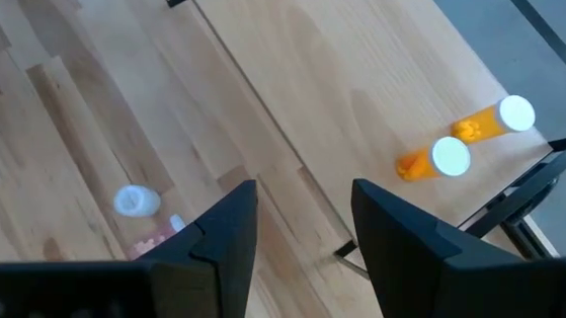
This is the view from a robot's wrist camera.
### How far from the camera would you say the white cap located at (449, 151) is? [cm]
21.8 cm

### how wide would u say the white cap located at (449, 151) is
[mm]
27 mm

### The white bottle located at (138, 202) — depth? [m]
0.336 m

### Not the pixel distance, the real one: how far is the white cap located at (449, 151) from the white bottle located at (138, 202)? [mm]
290 mm

